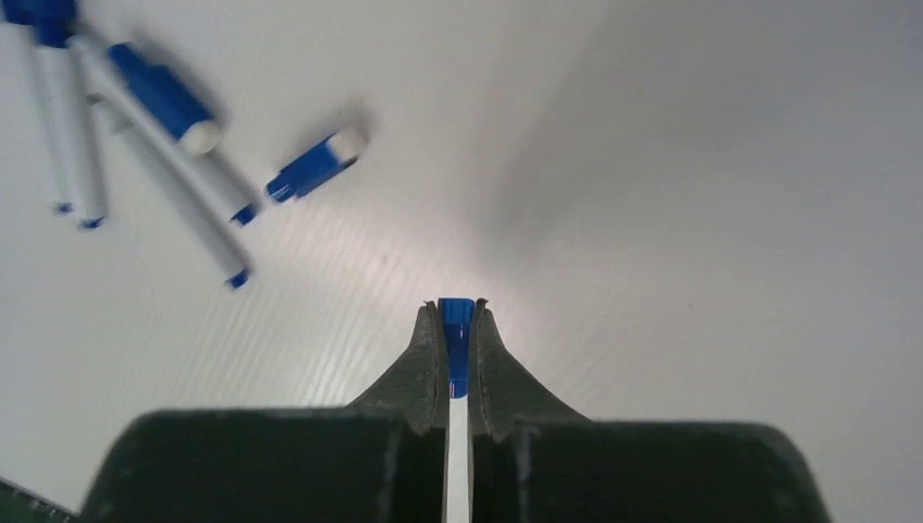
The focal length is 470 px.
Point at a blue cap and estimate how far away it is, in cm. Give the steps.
Pixel: (158, 89)
Endpoints: (142, 102), (172, 73)
Span in the image = sqrt((172 - 142)**2 + (102 - 73)**2) = 42 px
Physical span ~ 1.5 cm
Distance from the camera = focal length * physical span / span in the image = 470 * 1.5 / 42 = 16.8 cm
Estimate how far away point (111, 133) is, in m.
0.17
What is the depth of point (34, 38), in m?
0.16
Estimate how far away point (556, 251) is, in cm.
17.3
